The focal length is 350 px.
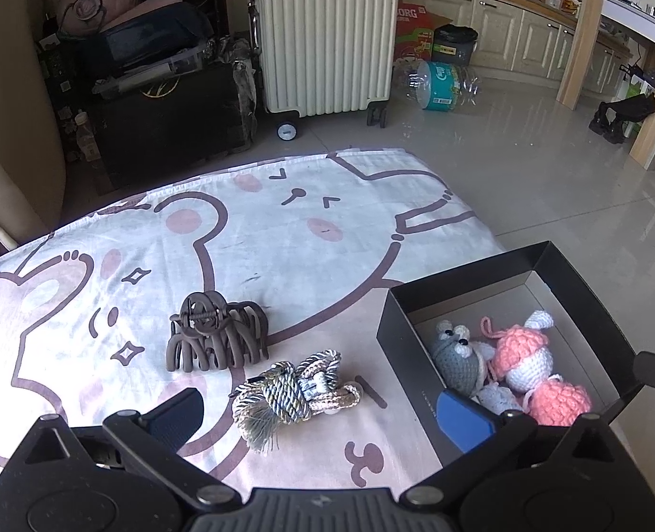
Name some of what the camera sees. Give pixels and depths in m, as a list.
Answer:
- black box (573, 276): 0.287 m

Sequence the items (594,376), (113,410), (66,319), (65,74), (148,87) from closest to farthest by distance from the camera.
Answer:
(113,410), (594,376), (66,319), (148,87), (65,74)

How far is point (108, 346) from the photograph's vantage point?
29.3cm

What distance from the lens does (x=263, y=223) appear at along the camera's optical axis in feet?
1.347

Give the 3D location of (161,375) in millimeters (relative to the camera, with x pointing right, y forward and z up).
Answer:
(-147, 275, -93)

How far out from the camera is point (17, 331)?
0.302 metres

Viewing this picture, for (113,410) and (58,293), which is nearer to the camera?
(113,410)

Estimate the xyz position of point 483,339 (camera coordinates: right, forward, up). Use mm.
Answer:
(148, 306, -66)

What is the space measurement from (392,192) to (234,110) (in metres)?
0.502

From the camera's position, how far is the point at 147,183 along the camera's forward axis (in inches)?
29.36

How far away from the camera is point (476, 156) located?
2.909 feet

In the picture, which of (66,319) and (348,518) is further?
(66,319)

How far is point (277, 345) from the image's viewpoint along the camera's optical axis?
0.986 ft

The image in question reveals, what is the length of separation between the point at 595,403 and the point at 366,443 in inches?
9.37

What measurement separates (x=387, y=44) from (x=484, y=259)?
2.507 ft

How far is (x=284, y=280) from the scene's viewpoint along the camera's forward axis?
1.148 feet

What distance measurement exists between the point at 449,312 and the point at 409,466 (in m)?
0.151

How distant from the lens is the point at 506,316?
32.4 centimetres
